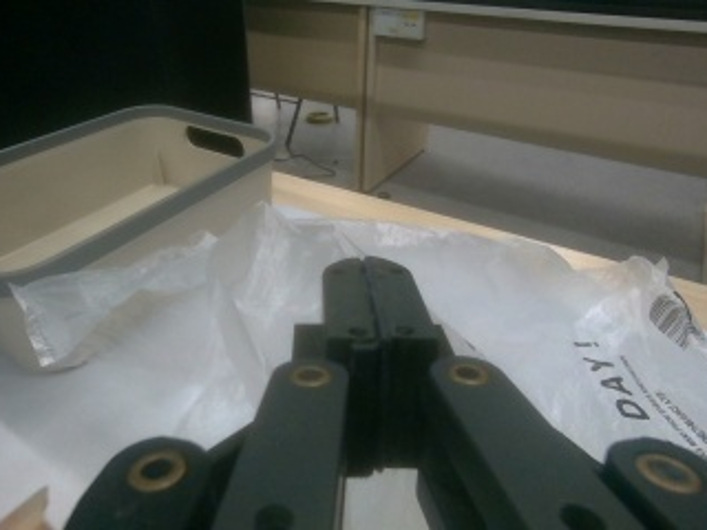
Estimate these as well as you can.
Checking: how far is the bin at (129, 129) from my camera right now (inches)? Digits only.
18.9
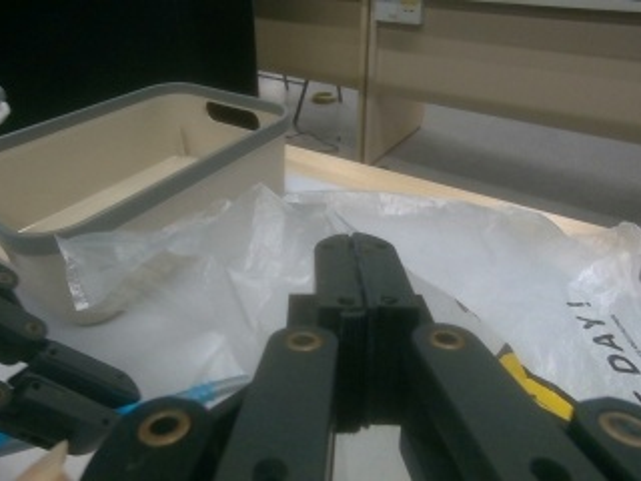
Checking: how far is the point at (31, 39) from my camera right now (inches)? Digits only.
32.9
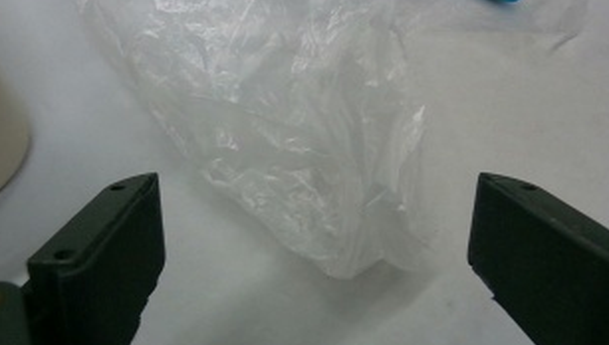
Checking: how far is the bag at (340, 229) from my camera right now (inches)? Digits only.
5.9
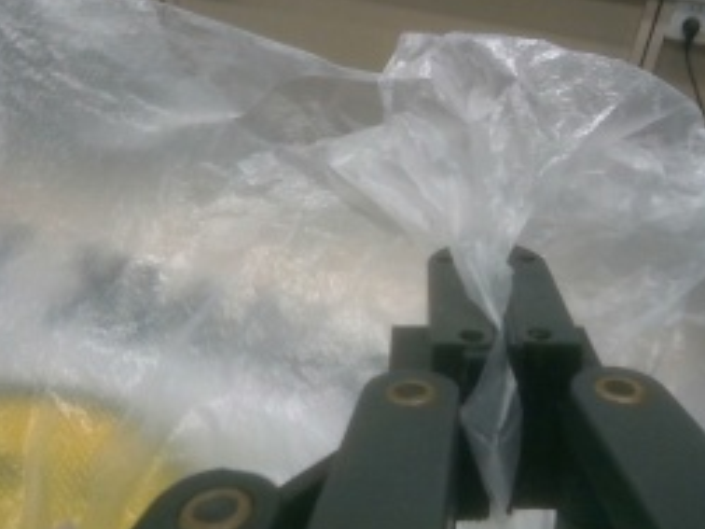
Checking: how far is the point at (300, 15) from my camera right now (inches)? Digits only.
61.1
